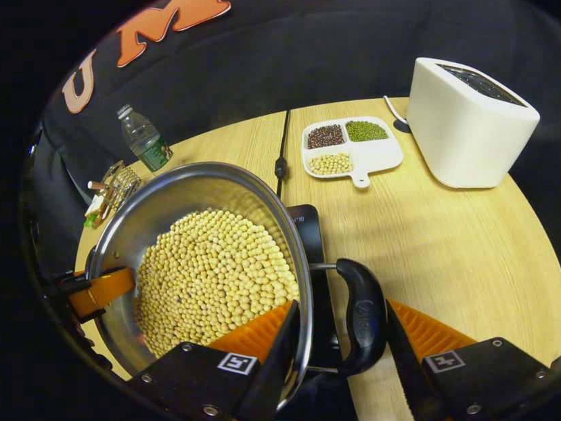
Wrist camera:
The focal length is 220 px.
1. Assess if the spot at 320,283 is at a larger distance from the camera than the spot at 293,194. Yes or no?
No.
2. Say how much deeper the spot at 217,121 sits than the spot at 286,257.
14.7 inches.
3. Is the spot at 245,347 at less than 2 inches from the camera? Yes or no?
No.
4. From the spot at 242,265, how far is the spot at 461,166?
11.4 inches.
